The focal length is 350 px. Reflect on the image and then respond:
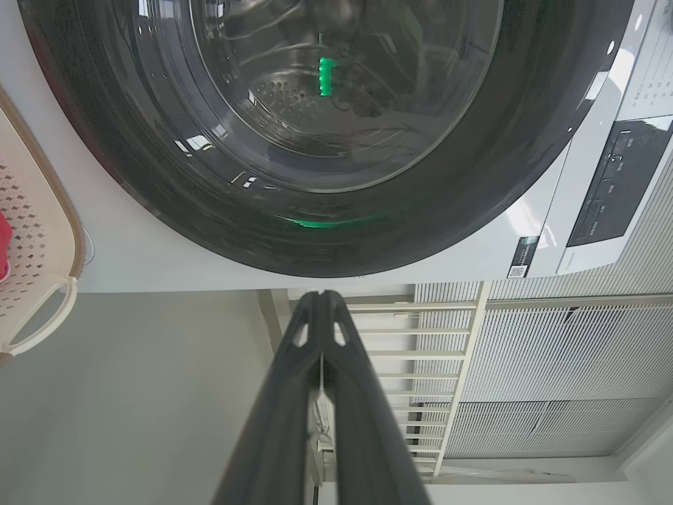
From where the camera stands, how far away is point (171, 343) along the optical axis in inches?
31.28

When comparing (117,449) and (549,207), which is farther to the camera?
(117,449)

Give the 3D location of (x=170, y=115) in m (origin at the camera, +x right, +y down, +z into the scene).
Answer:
(-0.151, -0.125, 0.297)

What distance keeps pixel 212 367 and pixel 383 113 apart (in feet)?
3.05

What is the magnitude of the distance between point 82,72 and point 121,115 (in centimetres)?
4.2

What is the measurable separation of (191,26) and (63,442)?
58.8 cm

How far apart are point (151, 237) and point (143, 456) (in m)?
0.53

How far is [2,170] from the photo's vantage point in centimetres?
33.0

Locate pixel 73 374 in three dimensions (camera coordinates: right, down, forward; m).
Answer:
(-0.408, 0.190, 0.504)

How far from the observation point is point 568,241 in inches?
15.82

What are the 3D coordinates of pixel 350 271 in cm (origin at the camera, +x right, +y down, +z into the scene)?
(1.5, 2.1, 37.1)

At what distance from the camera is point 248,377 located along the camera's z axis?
1287mm

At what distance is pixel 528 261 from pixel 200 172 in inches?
15.16

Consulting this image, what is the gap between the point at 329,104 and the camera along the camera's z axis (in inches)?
13.10

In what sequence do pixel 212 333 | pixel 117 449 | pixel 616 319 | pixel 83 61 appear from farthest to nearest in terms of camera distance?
pixel 616 319, pixel 212 333, pixel 117 449, pixel 83 61

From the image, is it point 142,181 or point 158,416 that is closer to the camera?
point 142,181

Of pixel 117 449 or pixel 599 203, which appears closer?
pixel 599 203

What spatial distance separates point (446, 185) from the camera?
0.32 meters

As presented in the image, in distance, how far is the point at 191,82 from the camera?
31.1cm

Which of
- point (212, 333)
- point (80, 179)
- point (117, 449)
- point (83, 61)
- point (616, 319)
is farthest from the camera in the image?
point (616, 319)

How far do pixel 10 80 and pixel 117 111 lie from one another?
0.13 metres

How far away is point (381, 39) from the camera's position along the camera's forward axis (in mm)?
296

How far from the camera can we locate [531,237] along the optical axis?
394mm
